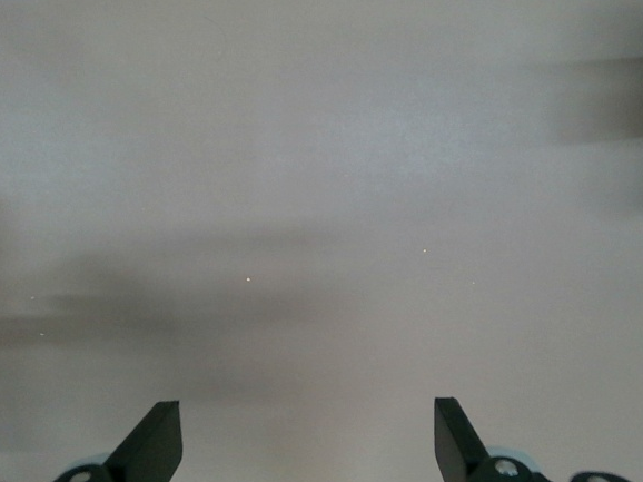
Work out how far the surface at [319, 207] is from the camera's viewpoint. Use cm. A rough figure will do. ~58 cm.
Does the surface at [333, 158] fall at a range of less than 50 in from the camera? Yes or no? Yes.
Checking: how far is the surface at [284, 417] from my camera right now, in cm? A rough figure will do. ~63 cm.
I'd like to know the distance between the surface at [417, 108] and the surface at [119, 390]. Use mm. ~582 mm.
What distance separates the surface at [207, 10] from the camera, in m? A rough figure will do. ~0.56 m.
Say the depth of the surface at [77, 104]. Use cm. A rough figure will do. ~58 cm.
